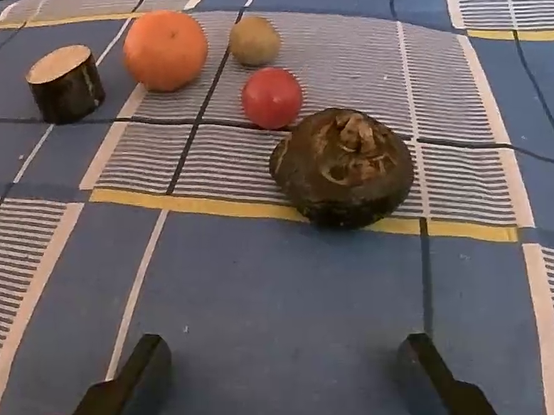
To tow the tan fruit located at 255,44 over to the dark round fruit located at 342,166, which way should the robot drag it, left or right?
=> right
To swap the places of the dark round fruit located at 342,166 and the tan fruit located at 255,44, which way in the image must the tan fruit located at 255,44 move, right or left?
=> right
